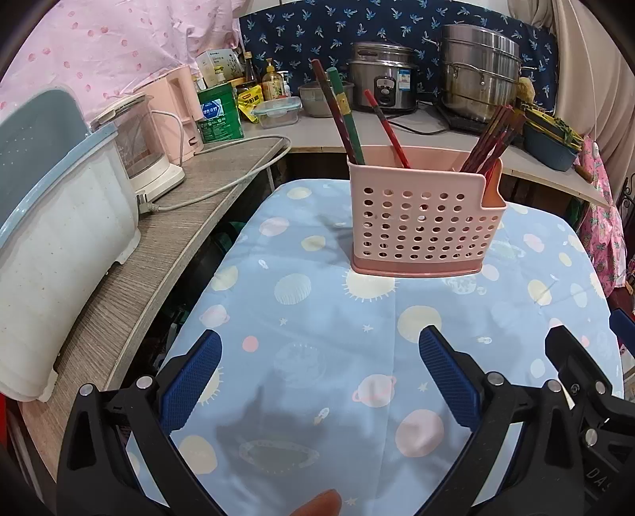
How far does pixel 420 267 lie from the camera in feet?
0.936

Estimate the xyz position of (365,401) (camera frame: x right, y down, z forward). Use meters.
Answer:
(0.045, 0.137, 0.200)

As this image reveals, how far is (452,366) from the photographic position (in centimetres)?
7.5

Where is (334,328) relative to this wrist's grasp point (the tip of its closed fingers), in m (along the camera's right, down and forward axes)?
(0.018, 0.043, 0.130)

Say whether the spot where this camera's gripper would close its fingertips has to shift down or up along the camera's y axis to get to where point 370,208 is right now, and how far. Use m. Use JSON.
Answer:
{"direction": "up", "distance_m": 0.085}

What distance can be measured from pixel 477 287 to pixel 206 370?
0.311 meters

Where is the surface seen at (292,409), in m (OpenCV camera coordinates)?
(-0.025, 0.146, 0.203)

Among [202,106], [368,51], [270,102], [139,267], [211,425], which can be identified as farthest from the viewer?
[270,102]

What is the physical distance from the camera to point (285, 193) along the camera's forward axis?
0.465 meters

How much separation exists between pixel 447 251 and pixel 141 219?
0.491 meters

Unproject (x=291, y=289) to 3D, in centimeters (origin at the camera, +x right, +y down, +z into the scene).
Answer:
(-3.4, 4.0, 30.2)

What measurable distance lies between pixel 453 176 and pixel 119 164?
0.400 m

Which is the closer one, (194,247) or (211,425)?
(211,425)

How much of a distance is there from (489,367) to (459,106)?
0.737m

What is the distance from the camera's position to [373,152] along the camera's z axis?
0.251 metres

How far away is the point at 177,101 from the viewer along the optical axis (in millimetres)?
419

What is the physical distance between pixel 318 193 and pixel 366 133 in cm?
26.6

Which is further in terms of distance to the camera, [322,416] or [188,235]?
[188,235]

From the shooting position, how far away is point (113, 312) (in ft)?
0.720

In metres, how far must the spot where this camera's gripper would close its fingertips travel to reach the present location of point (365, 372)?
0.129

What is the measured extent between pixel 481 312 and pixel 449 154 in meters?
0.192

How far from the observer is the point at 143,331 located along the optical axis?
21.5cm

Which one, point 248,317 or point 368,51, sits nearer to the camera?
point 248,317

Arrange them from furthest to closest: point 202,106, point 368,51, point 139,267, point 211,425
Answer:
point 368,51 > point 202,106 > point 139,267 > point 211,425

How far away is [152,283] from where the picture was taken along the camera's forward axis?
0.815 feet

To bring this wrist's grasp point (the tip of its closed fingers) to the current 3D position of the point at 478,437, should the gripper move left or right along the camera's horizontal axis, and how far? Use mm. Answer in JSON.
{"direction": "right", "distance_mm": 42}

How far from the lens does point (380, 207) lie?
9.35 inches
